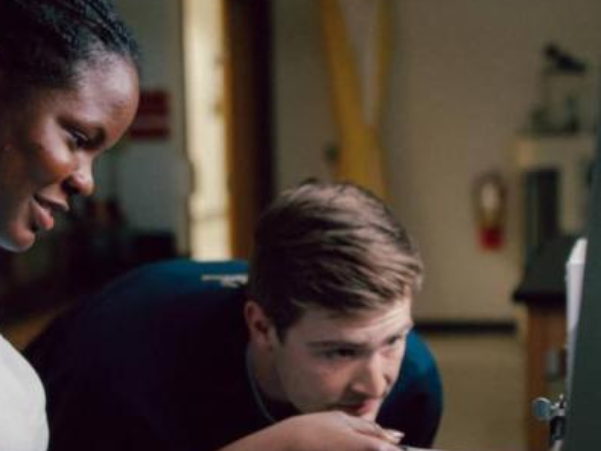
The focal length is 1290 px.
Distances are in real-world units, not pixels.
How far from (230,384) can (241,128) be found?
5.68 meters

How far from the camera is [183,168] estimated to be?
572cm

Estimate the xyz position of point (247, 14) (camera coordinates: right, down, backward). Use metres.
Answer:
(-0.29, -1.17, -7.18)

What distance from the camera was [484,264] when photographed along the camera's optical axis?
721cm

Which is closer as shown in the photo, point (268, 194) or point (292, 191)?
point (292, 191)

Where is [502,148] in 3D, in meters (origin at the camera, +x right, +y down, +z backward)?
(1.12, -0.42, -7.09)

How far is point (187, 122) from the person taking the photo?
5.96 metres

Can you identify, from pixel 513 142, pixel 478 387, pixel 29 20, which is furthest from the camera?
pixel 513 142

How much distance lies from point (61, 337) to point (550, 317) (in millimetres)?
1426

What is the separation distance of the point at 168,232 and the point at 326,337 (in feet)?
13.8

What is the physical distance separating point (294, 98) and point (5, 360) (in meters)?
6.29

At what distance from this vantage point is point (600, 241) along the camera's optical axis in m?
0.73

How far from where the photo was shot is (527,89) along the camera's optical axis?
7007 mm

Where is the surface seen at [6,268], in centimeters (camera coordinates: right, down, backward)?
(-106, 16, -472)

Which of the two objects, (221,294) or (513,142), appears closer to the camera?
(221,294)

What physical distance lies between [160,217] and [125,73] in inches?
181

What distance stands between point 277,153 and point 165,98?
6.16 feet

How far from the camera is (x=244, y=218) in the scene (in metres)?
7.20

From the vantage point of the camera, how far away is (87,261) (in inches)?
206

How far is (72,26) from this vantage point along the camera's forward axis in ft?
3.52

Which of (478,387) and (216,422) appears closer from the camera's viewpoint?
(216,422)

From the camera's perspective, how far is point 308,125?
24.1 ft

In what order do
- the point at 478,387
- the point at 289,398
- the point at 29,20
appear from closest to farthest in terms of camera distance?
the point at 29,20 < the point at 289,398 < the point at 478,387
